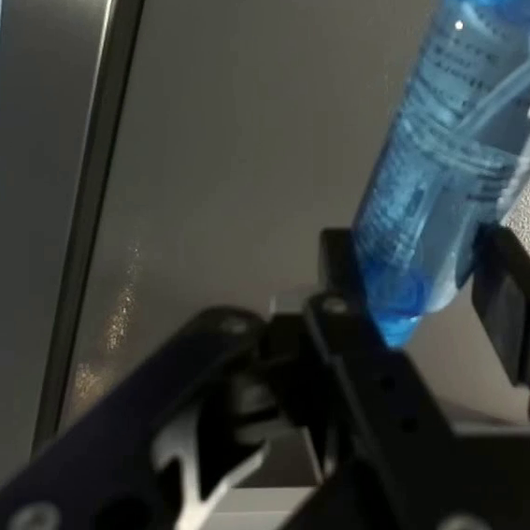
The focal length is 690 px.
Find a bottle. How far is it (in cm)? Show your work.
Location: (470, 129)
Edges: (398, 107), (522, 188)
Size in the image = sqrt((522 - 398)**2 + (188 - 107)**2) = 148 px
Real size ~ 3.1 cm
Distance from the camera = focal length * real size / size in the image = 690 * 3.1 / 148 = 14.5 cm
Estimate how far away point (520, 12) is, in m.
0.13
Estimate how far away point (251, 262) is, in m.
0.50
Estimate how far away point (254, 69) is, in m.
0.43
